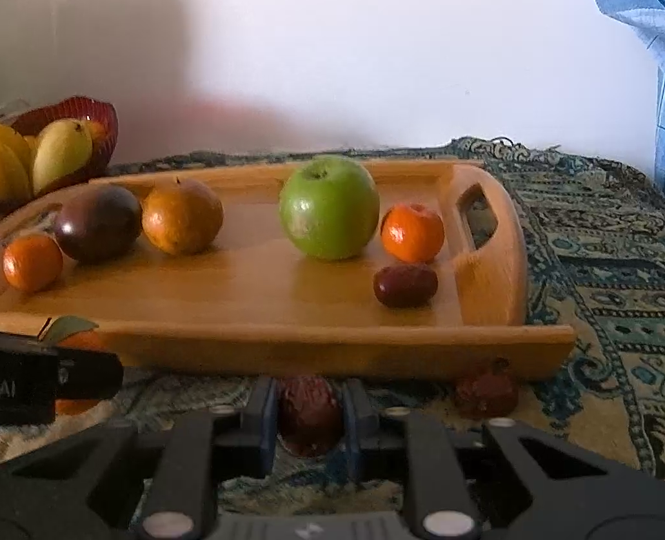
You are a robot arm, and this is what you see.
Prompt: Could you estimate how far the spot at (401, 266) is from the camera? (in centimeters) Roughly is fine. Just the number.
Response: 24

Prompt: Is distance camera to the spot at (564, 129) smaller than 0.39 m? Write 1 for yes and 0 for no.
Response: 0

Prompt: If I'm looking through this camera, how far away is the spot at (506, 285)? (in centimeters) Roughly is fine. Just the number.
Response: 21

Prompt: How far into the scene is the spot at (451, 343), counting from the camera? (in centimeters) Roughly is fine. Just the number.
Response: 18

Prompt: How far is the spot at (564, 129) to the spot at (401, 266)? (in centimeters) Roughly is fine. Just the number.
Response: 53

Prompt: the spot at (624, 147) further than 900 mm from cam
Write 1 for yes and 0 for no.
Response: 0

